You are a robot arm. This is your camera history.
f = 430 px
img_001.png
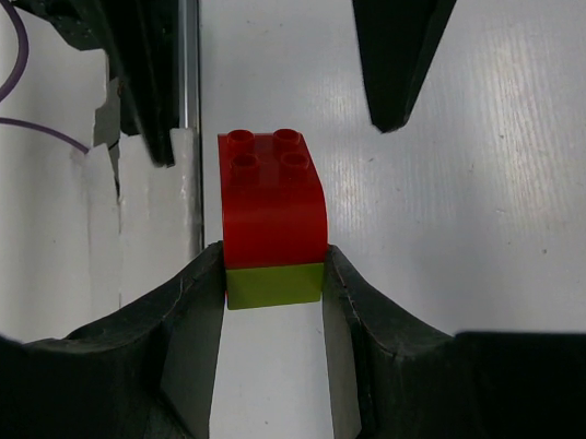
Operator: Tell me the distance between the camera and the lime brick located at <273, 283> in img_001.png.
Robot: About 13.6 centimetres
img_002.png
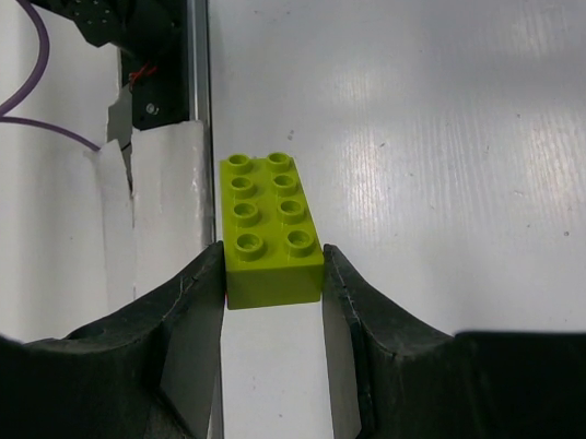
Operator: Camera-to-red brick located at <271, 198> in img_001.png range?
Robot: About 13.0 centimetres
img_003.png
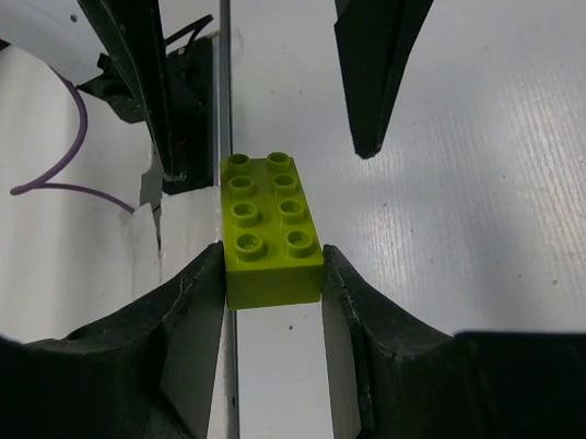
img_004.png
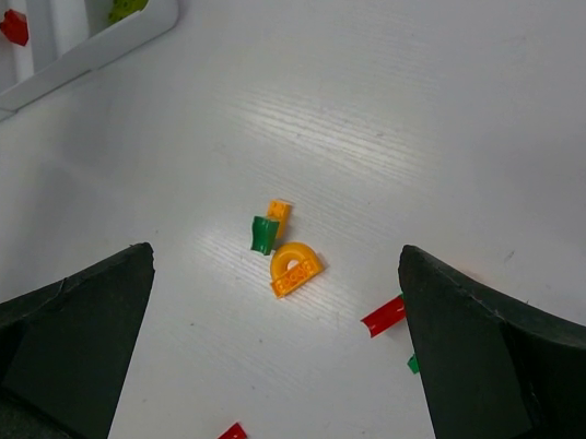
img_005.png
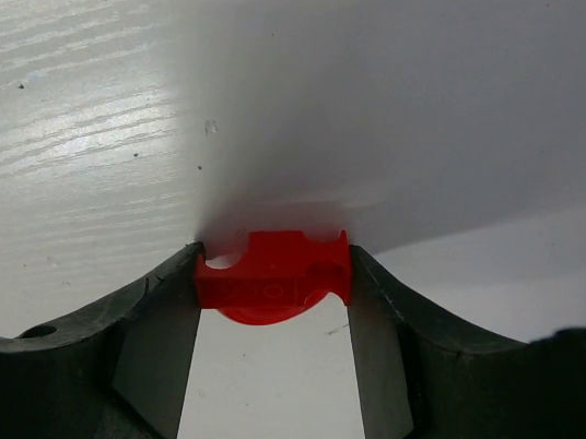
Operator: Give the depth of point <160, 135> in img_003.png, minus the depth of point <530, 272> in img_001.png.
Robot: -17.2 centimetres
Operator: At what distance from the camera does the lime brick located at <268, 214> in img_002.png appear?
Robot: About 14.8 centimetres
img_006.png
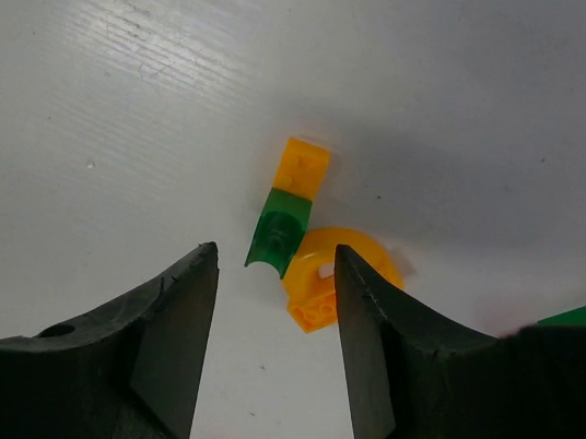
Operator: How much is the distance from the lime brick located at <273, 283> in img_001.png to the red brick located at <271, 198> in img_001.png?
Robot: About 2.7 centimetres
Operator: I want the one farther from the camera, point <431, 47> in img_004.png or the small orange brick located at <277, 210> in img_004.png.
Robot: The small orange brick located at <277, 210> in img_004.png
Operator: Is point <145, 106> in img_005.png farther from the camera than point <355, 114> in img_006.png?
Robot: No
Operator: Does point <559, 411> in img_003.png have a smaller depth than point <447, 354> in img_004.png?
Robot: Yes
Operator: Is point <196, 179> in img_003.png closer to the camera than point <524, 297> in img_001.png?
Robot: No
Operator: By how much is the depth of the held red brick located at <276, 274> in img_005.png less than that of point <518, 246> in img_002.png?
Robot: 16.5 centimetres
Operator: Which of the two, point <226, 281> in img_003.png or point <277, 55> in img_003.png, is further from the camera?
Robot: Point <277, 55> in img_003.png
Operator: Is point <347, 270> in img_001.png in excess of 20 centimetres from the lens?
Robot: No
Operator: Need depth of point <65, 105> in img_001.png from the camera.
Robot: About 50.8 centimetres
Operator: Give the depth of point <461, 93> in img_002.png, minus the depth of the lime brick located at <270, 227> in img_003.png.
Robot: 17.5 centimetres
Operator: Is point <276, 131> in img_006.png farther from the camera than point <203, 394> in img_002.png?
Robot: Yes
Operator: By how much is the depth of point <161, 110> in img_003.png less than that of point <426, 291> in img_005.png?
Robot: 4.1 centimetres
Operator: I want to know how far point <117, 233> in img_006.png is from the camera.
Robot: About 18.5 centimetres
